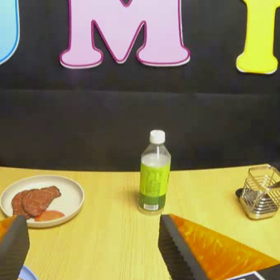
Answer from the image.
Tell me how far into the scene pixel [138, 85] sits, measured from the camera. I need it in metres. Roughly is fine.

It's roughly 0.75 metres from the lens.

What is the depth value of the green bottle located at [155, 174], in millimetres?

Looks like 540 millimetres.

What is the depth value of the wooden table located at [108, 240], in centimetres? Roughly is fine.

50 centimetres, roughly.

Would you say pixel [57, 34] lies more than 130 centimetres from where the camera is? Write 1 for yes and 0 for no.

0

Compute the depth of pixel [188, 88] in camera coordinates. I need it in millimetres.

It's about 769 millimetres away.

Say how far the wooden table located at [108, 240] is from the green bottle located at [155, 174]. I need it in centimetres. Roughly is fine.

Somewhere around 18 centimetres.

